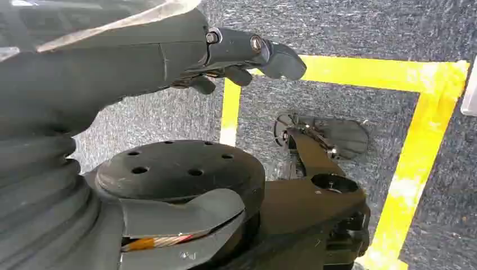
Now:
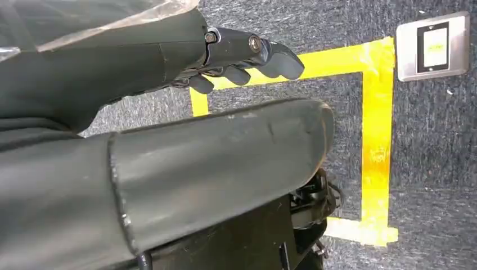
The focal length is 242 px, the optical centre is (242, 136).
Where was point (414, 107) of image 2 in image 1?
[468, 146]
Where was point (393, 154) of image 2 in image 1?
[427, 188]
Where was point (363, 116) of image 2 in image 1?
[405, 141]
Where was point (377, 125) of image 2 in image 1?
[419, 154]
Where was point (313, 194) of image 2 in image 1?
[350, 232]
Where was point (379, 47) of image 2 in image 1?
[449, 70]
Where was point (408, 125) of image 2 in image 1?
[454, 163]
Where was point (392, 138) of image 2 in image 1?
[431, 171]
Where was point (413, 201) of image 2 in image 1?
[434, 242]
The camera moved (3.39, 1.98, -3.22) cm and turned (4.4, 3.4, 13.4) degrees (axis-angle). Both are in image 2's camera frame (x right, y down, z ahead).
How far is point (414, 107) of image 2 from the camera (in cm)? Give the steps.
In image 1: (468, 146)
Lens distortion: small
Corrected for the turn = (468, 146) rotated by (-4.4, -3.4, -13.4) degrees = (441, 115)
Disparity in x = 441 - 414 = 27 px
Pixels from centre = 441 - 242 = 199 px
Depth = (focal length * move right - pixels from centre * move ahead) / disparity = (242 * 3.39 - 199 * (-3.22)) / 27 = (820.38 - (-640.78)) / 27 = 1461.16 / 27 = 54.1 cm
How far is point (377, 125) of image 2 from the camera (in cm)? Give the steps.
In image 1: (419, 154)
Lens distortion: small
Corrected for the turn = (419, 154) rotated by (-4.4, -3.4, -13.4) degrees = (400, 133)
Disparity in x = 400 - 377 = 23 px
Pixels from centre = 400 - 242 = 158 px
Depth = (focal length * move right - pixels from centre * move ahead) / disparity = (242 * 3.39 - 158 * (-3.22)) / 23 = (820.38 - (-508.76)) / 23 = 1329.14 / 23 = 57.8 cm
